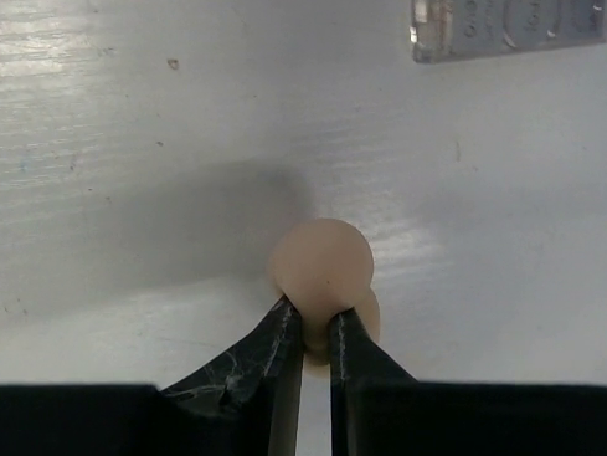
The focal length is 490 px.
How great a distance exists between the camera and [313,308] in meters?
0.13

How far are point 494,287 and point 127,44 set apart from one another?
0.16 m

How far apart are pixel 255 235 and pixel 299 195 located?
20mm

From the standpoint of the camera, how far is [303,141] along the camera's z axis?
0.524 ft

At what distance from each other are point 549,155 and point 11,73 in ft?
0.59

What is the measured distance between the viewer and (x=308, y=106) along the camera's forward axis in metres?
0.16

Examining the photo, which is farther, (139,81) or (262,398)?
(139,81)

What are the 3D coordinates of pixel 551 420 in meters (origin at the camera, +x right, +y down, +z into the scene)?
(0.016, 0.013, 0.030)

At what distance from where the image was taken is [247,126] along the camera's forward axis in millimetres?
153

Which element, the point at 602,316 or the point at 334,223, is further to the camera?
the point at 602,316

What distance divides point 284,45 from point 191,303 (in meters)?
0.09

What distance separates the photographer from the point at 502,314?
0.678 ft

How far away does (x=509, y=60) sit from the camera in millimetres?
170

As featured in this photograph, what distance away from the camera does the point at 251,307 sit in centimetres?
17.3

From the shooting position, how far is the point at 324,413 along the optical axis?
0.20 meters

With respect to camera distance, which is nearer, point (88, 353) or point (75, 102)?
point (75, 102)

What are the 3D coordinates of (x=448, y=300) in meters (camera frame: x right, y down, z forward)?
(0.060, 0.030, 0.196)
